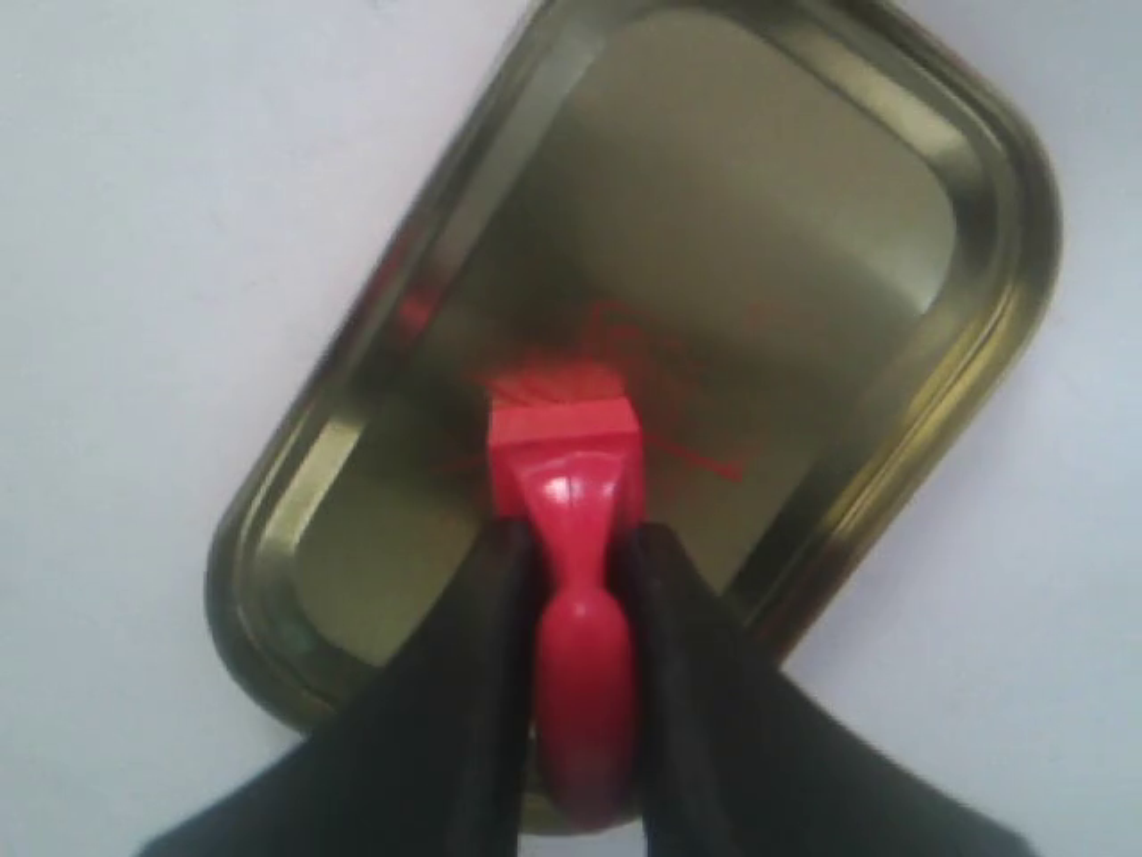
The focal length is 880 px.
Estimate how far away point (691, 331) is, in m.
0.139
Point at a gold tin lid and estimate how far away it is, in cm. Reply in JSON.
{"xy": [973, 304], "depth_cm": 14.2}
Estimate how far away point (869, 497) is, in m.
0.148
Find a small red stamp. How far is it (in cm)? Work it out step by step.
Pixel: (564, 438)
Opposite edges: (561, 365), (584, 820)
Span in pixels = √((584 - 561)² + (820 - 365)²) = 456 px
Real span ≈ 6.5 cm
Depth = focal length · real span / span in pixels = 880 · 6.5 / 456 = 12.5 cm
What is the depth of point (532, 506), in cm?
10.9
